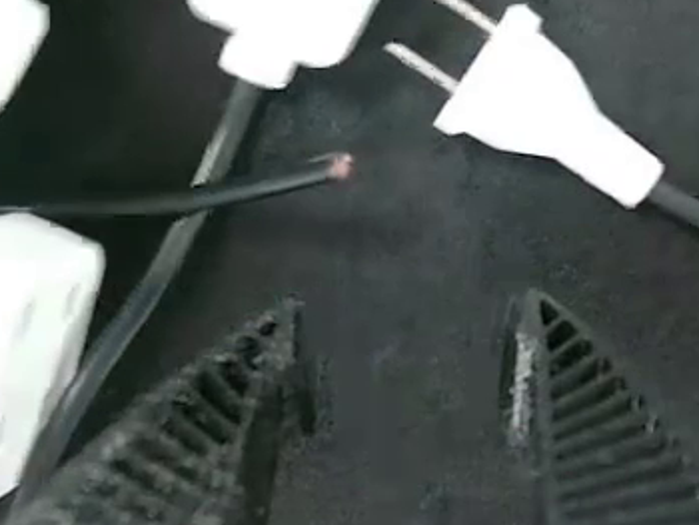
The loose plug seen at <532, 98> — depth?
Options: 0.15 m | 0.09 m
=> 0.15 m
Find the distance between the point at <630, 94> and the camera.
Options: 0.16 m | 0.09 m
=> 0.16 m
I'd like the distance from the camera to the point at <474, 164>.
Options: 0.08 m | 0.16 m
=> 0.16 m
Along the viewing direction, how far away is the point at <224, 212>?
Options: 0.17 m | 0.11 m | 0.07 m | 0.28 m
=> 0.17 m
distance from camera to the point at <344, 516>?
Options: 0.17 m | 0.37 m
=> 0.17 m
